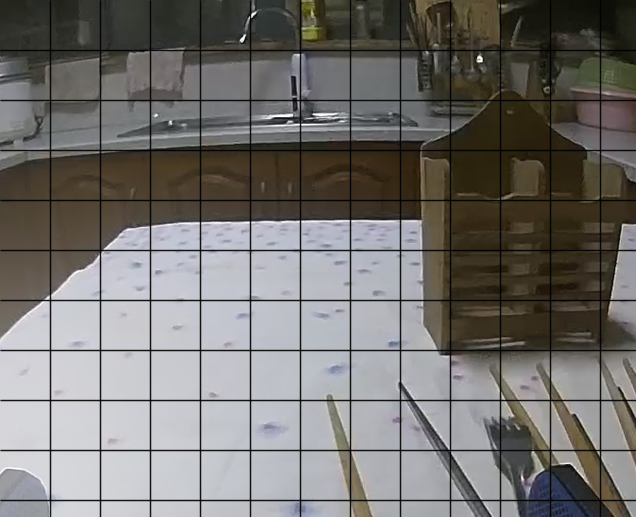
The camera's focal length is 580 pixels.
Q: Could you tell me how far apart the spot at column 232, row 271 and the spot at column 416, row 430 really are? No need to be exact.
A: 12 in
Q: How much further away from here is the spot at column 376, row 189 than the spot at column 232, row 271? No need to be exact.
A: 35 in
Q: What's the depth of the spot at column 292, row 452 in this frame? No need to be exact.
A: 12 in
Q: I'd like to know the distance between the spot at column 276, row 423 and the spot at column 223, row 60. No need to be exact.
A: 70 in
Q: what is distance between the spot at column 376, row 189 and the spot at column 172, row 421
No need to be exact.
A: 47 in
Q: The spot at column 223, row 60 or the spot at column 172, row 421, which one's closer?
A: the spot at column 172, row 421
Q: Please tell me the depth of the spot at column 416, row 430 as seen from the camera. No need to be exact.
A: 13 in
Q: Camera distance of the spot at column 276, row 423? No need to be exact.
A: 13 in
